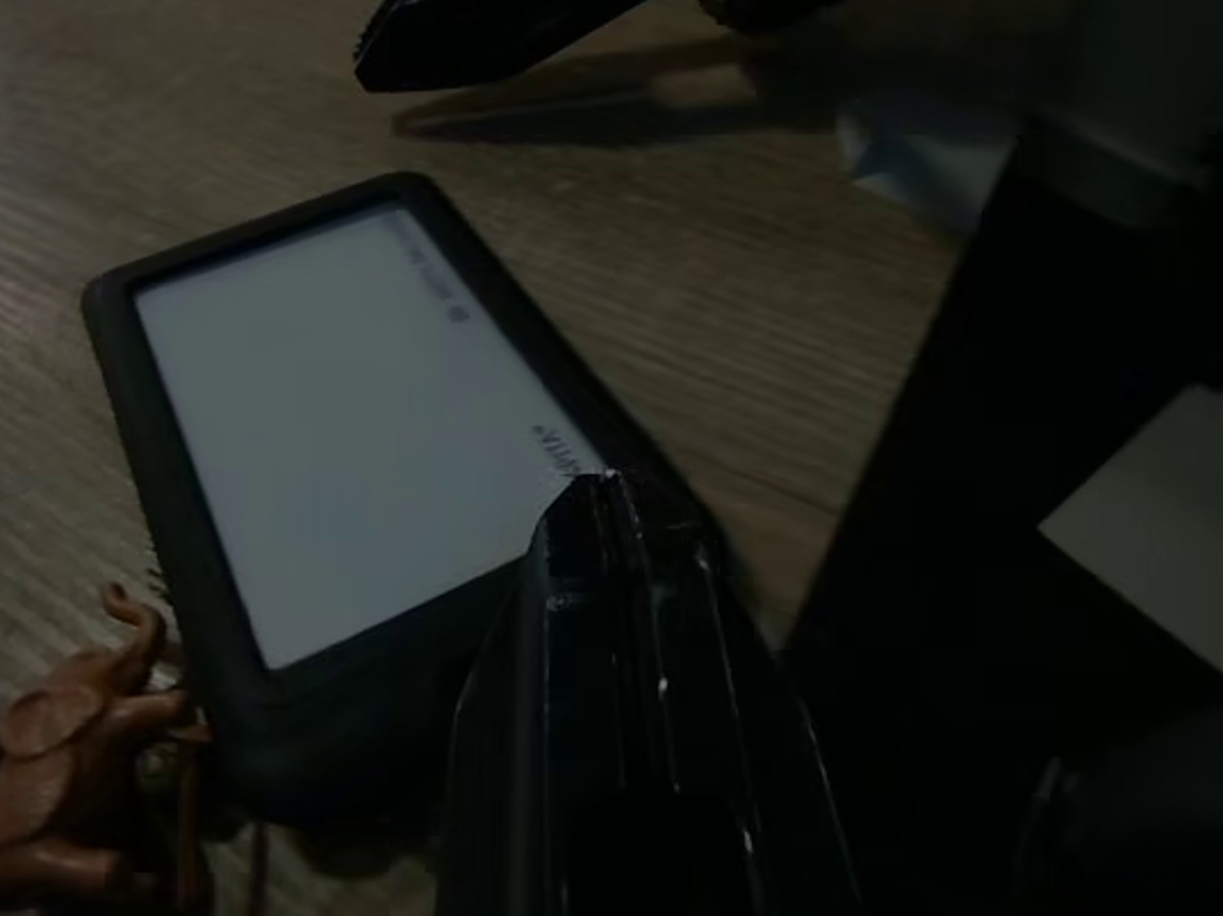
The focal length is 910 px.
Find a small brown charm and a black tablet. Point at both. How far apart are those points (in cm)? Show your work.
Small brown charm: pixel (62, 825), depth: about 10.1 cm
Black tablet: pixel (356, 418), depth: about 14.1 cm
Difference across the image: about 5.2 cm
Depth difference = 14.1 - 10.1 = 4.0 cm
Distance = sqrt(difference across the image^2 + depth difference^2) = sqrt(5.2^2 + 4.0^2) = 6.6 cm
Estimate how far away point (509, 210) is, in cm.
17.7
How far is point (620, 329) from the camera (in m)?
0.156
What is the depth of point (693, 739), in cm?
6.6
